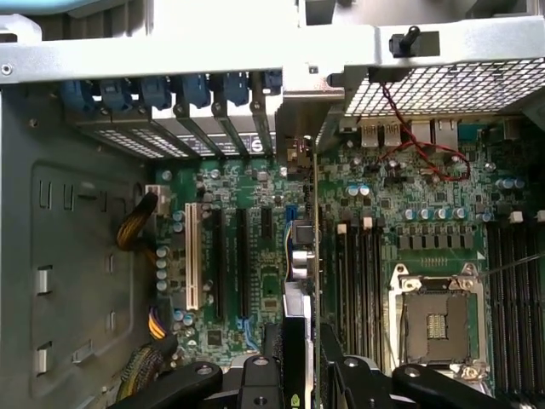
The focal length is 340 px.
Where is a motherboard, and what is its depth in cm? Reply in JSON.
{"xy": [255, 256], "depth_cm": 28.1}
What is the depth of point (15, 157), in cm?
14.9
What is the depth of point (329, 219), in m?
0.28
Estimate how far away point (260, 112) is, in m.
0.18
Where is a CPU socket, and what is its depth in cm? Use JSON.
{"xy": [436, 322], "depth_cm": 27.0}
